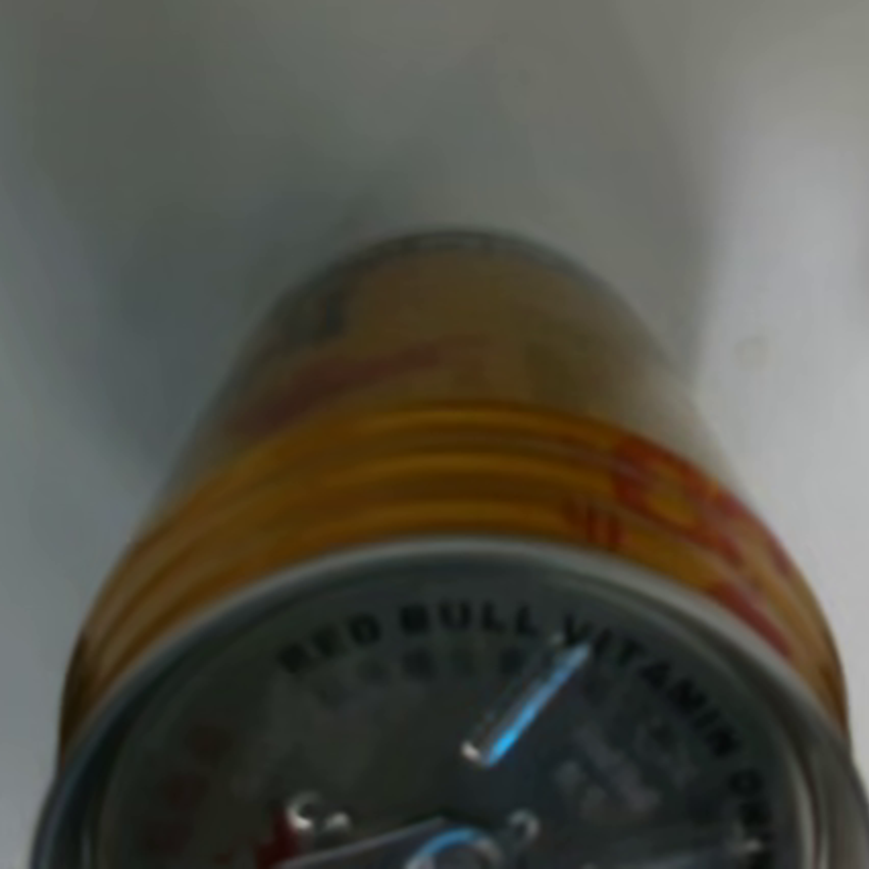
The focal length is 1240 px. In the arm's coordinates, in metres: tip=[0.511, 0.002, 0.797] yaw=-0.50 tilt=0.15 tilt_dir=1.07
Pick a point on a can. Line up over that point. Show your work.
Can: at (453, 409)
Going straight down, the gripper lands at: (467, 510)
Error right in the picture ≈ -0.005 m
Error up in the picture ≈ 0.036 m
Picture right, in the arm's axes = (cos(yaw), sin(yaw)) = (cos(-0.50), sin(-0.50)) = (0.878, -0.479)
Picture up, in the arm's axes = (-sin(yaw), cos(yaw)) = (0.479, 0.878)
Move = error right * picture right + error up * picture up = -0.005 * (0.878, -0.479) + 0.036 * (0.479, 0.878) = (0.013, 0.034) m
Goal = tip + move = (0.511, 0.002) + (0.013, 0.034) = (0.524, 0.036) m
Distance to move = sqrt(0.013^2 + 0.034^2) = 0.036 m
Lined up already (within 0.02 m)? 0.036 >= 0.02, so no
